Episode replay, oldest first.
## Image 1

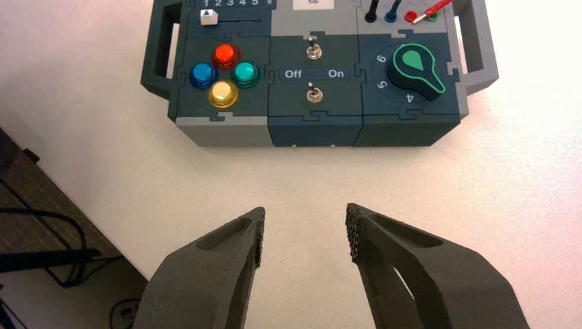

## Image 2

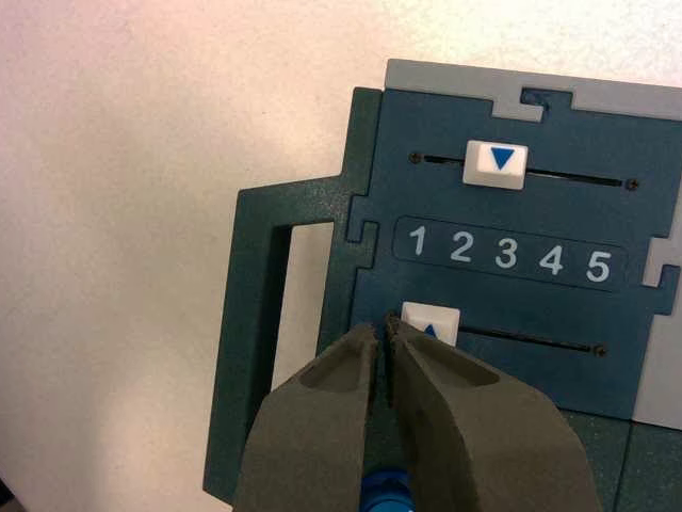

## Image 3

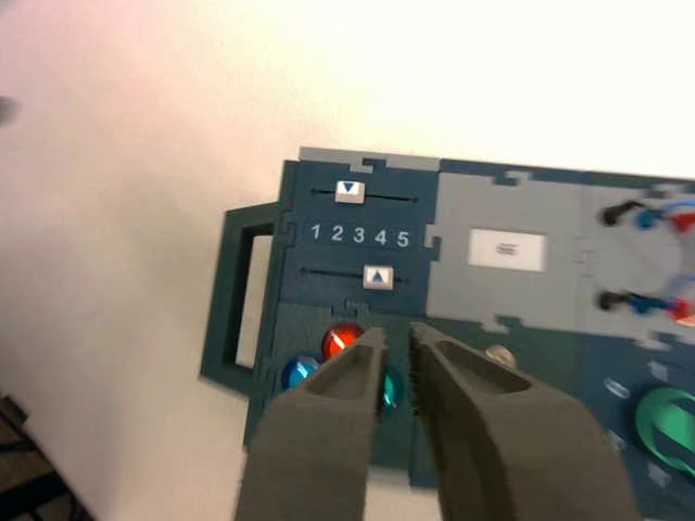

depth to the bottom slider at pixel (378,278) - 302 millimetres.
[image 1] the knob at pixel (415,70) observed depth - 294 millimetres.
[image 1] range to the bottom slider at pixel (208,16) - 333 millimetres.
